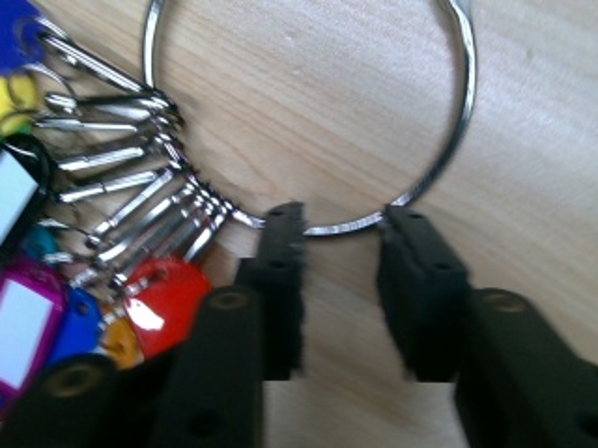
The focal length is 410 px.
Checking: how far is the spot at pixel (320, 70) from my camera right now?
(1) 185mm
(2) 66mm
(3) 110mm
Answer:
3
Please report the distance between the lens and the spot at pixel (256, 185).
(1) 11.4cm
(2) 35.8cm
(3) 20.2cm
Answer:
1
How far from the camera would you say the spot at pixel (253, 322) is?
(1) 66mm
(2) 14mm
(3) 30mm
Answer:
1
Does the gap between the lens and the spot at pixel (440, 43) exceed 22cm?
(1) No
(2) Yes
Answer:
1
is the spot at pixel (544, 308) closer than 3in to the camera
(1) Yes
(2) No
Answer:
2
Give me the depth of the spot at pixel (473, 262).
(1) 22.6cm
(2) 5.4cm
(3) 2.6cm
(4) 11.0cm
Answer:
4
